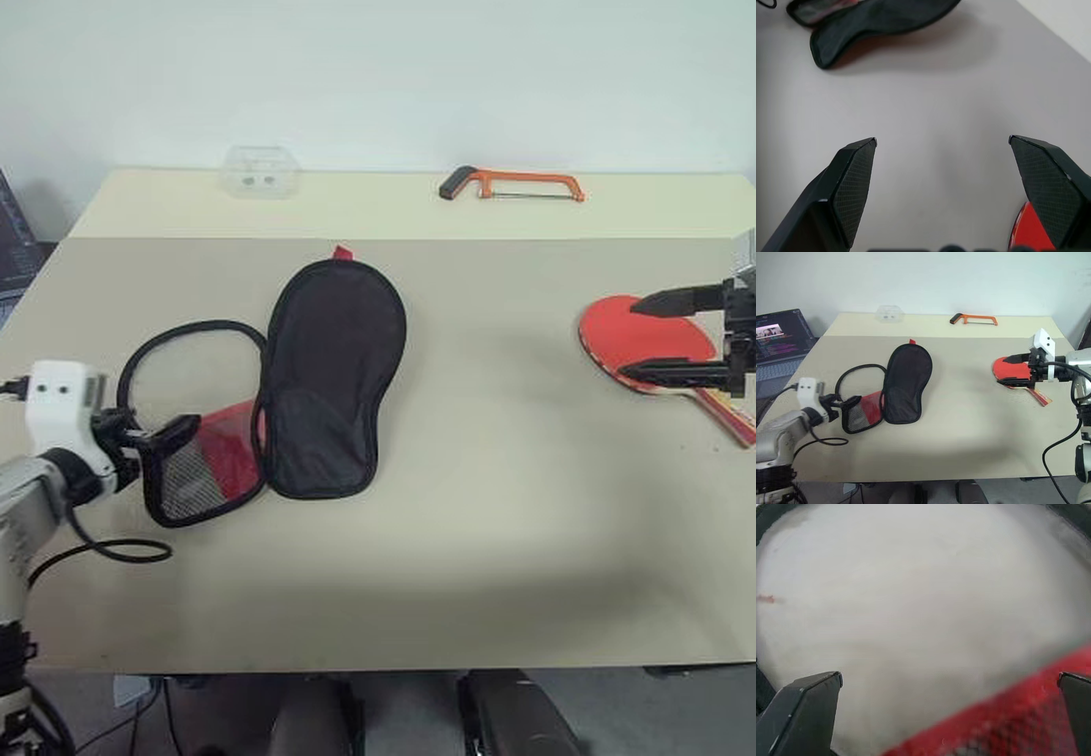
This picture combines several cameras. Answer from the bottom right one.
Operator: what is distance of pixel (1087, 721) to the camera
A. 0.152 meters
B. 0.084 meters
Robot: B
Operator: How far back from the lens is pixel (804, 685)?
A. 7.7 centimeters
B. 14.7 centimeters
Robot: A
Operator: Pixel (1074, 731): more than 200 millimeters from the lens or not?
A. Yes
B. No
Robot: B
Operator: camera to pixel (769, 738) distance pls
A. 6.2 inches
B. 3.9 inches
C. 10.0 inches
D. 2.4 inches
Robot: D
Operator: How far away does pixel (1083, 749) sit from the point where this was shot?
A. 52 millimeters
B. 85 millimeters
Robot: B
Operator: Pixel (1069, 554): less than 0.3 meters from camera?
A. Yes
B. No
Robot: A
